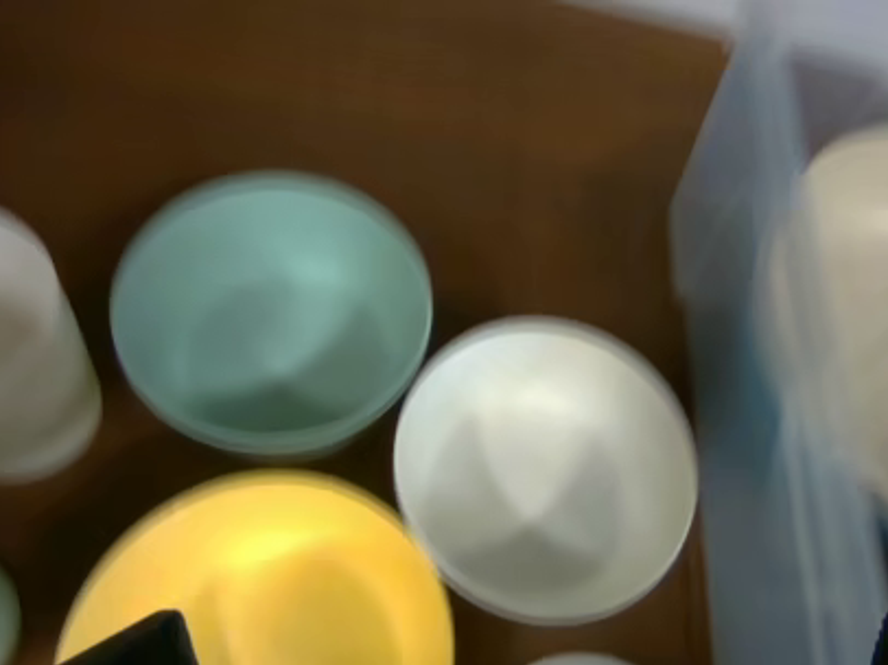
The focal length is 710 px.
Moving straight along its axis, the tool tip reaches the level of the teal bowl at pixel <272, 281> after 25 centimeters.
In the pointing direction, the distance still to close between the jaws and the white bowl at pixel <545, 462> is 21 centimeters.
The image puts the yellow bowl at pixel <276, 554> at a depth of 28 centimeters.
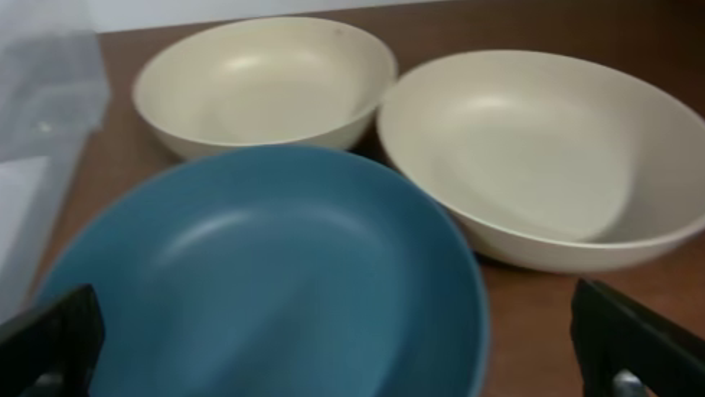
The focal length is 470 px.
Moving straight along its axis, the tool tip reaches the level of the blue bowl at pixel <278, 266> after 14 centimeters.
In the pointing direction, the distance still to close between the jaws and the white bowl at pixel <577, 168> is 22 centimeters.
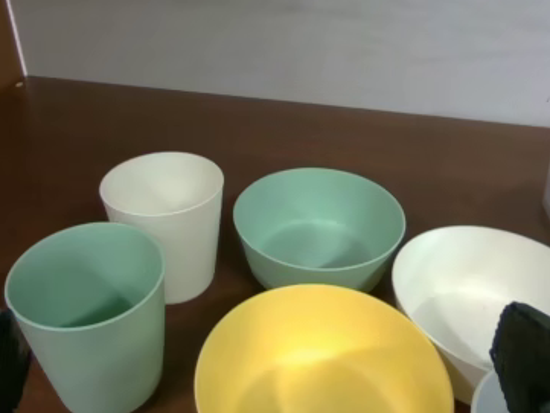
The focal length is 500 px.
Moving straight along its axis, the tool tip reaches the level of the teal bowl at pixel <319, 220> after 27 centimeters.
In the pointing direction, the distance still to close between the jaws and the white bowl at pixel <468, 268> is 20 centimeters.
